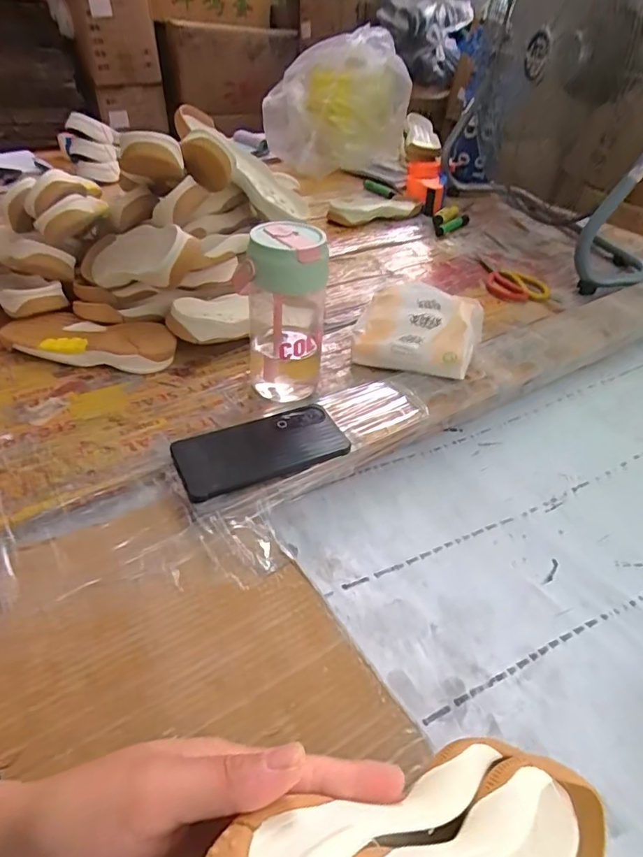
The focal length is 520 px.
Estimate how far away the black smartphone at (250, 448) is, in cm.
51.9
